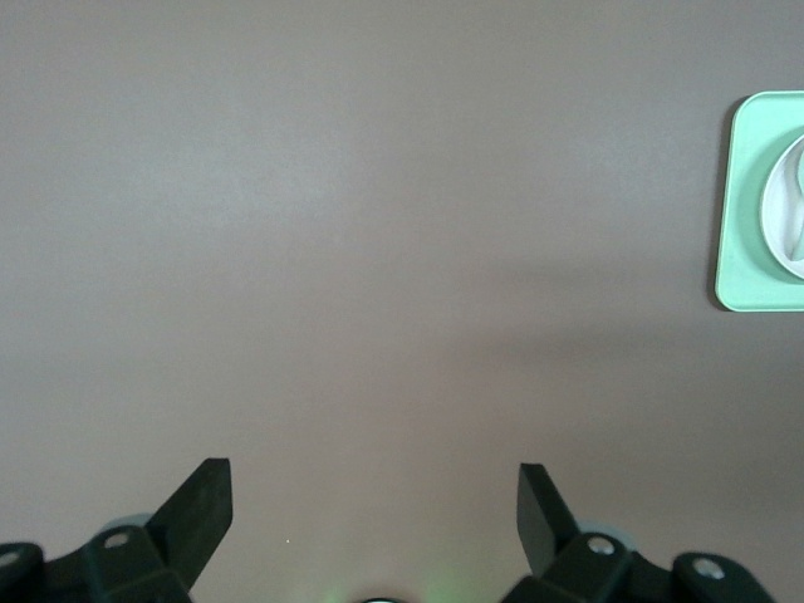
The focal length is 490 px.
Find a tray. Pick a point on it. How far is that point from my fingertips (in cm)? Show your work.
Where the fingertips would meet: at (375, 491), depth ≈ 16.4 cm
Tray: at (741, 253), depth ≈ 61.0 cm
Ahead = object depth - fingertip depth = 61.0 - 16.4 = 44.6 cm
Right of the fingertips ≈ 43.5 cm
Down from the fingertips ≈ -13.0 cm
Total distance = √(ahead² + right² + down²) = √(44.6² + 43.5² + (-13.0)²) = 63.6 cm
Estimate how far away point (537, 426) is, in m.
0.657
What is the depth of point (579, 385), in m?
0.647
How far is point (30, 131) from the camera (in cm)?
59.2
